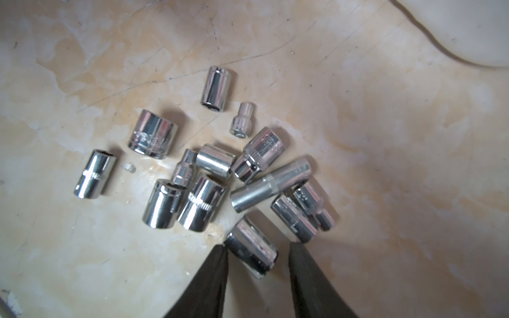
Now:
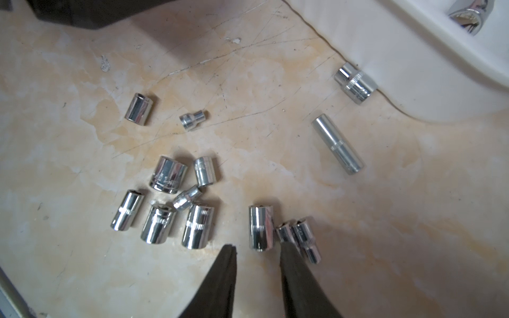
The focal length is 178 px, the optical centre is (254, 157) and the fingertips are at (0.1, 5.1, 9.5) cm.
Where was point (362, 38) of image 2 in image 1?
out of view
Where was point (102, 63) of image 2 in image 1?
out of view
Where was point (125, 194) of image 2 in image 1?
[91, 154]
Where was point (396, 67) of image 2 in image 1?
out of view
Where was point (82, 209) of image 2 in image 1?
[44, 173]
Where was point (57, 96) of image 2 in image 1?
[6, 34]
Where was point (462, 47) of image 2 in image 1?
out of view
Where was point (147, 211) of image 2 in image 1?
[121, 177]
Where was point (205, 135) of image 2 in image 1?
[192, 84]
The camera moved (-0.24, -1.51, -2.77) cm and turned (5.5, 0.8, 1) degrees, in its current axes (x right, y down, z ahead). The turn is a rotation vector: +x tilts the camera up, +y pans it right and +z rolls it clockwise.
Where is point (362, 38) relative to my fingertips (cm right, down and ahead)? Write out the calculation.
Same point in image 1: out of view, so can't triangulate
Depth ≈ 11.7 cm
Right of the camera ≈ 7.1 cm
Down from the camera ≈ -7.3 cm
From the fingertips = (right, down, depth) - fingertips = (7.1, -7.3, 11.7) - (0.1, 5.1, 9.5) = (7.0, -12.4, 2.2) cm
Between the fingers? no
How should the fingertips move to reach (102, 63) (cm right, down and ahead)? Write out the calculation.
Same point in image 1: out of view, so can't triangulate
Depth ≈ 16.0 cm
Right of the camera ≈ -13.8 cm
Down from the camera ≈ -7.9 cm
From the fingertips = (right, down, depth) - fingertips = (-13.8, -7.9, 16.0) - (0.1, 5.1, 9.5) = (-13.9, -13.0, 6.5) cm
Between the fingers? no
